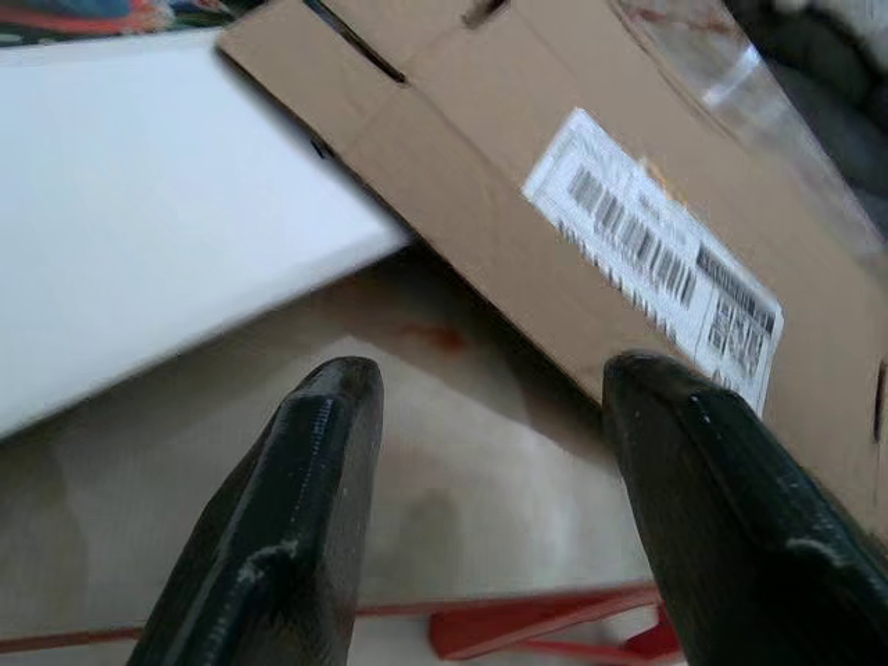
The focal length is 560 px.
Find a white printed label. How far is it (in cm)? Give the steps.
Pixel: (648, 246)
Endpoints: (550, 147), (771, 365)
Span in the image = √((771 - 550)² + (365 - 147)²) = 310 px
Physical span ≈ 10.1 cm
Depth = focal length × physical span / span in the image = 560 × 10.1 / 310 = 18.2 cm
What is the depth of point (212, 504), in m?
0.07
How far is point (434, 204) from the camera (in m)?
0.14
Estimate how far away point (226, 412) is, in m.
0.11
